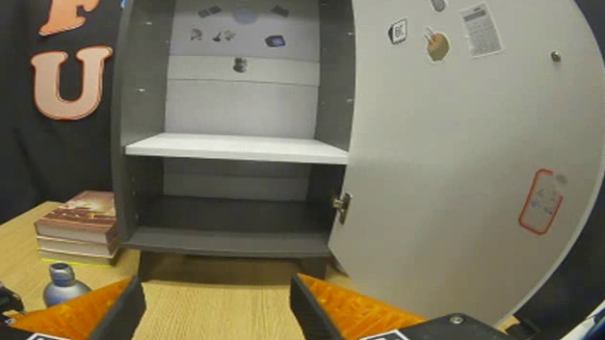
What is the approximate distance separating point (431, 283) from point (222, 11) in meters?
0.853

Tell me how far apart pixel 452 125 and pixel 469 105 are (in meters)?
0.033

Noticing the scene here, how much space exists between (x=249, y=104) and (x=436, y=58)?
0.596 metres

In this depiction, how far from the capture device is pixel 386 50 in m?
0.382

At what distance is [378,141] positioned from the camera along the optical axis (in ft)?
1.378

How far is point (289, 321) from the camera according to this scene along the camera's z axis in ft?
1.329

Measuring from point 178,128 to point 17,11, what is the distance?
0.935 meters

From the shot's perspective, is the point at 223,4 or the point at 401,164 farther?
the point at 223,4

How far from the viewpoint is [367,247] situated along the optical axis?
1.400 feet

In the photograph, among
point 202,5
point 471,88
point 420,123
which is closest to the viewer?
point 471,88

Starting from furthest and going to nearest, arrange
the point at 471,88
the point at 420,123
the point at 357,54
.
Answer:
the point at 357,54 → the point at 420,123 → the point at 471,88

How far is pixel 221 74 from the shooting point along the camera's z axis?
76.0 centimetres

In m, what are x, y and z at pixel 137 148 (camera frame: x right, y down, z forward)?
(-0.280, -0.041, 0.465)

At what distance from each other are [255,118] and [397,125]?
1.670 ft

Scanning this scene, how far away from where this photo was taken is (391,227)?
1.216 ft

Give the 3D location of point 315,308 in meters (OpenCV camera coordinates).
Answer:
(0.008, 0.061, 0.109)

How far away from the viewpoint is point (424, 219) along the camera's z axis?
30.5cm

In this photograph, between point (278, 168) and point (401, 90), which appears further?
point (278, 168)

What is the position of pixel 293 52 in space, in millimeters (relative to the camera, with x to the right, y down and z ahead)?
(-9, -368, 798)

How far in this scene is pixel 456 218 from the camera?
0.255 metres

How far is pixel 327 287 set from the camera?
0.129m

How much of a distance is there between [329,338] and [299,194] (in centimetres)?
81.8

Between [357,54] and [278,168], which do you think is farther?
[278,168]
